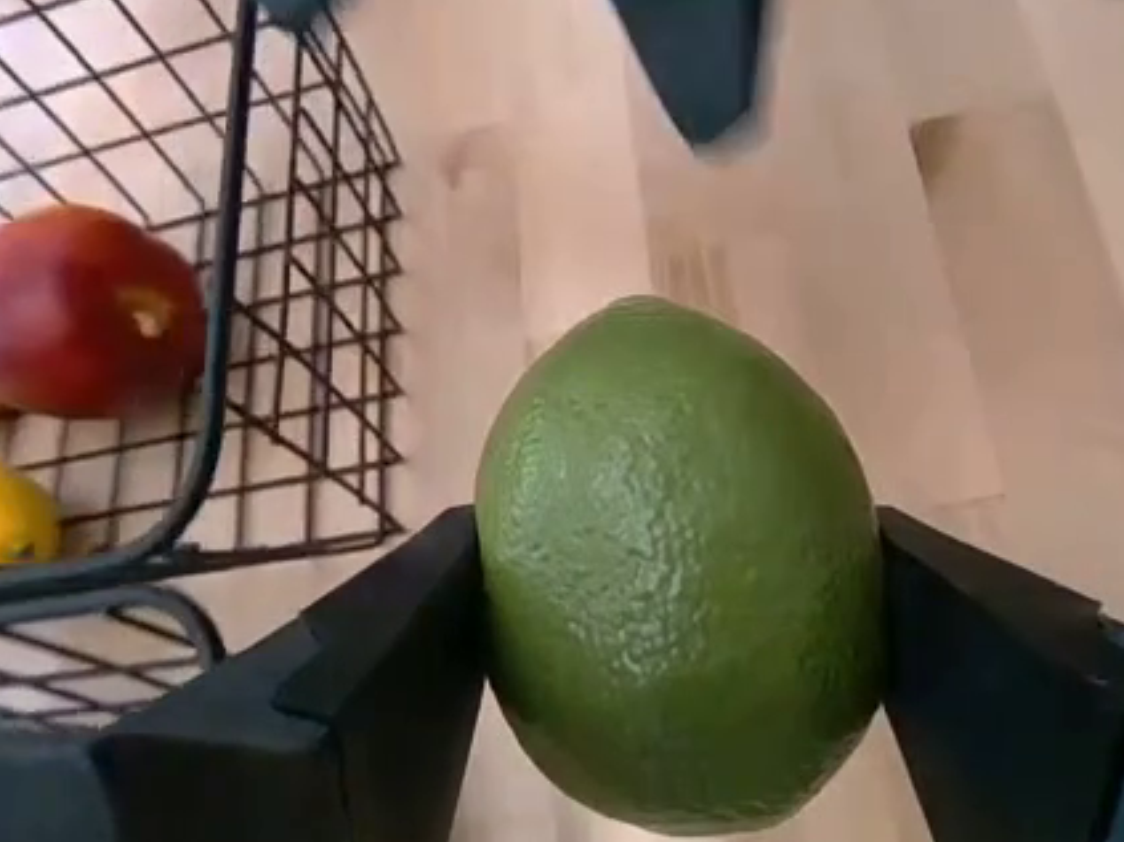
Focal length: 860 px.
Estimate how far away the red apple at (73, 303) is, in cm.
30.7
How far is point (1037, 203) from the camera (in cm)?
27.3
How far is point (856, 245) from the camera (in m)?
0.284
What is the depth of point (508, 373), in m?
0.303
